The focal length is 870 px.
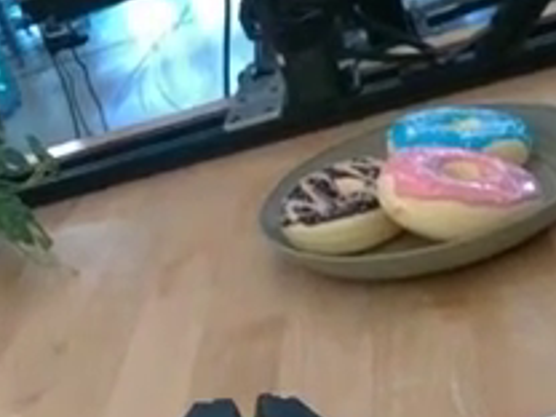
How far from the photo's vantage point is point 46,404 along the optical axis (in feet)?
1.50

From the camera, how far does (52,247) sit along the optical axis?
0.66 metres

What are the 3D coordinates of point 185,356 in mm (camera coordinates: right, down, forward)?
(-51, 80, 462)

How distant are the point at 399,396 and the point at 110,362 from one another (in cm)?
17.5

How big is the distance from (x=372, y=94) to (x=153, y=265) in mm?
237

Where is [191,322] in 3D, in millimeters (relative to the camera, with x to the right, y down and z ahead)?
(-51, 66, 495)

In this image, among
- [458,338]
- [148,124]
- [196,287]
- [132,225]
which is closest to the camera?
[458,338]

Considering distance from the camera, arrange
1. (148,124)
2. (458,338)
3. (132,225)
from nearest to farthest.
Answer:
1. (458,338)
2. (132,225)
3. (148,124)

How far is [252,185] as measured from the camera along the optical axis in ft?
2.15

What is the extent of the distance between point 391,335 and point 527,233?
0.09 meters

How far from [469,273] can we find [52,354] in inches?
9.60

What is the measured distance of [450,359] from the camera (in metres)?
0.40

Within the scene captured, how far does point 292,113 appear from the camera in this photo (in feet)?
2.35

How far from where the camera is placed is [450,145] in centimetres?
51.0

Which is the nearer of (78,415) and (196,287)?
(78,415)

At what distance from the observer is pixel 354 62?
0.72 metres

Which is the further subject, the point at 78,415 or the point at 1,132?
the point at 1,132

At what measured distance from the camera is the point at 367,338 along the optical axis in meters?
0.43

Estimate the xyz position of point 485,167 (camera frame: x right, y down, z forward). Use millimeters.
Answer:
(106, -21, 477)

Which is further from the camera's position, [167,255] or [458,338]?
[167,255]

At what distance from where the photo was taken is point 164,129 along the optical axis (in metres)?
0.78

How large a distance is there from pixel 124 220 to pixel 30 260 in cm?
7.9

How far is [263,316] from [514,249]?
0.14m
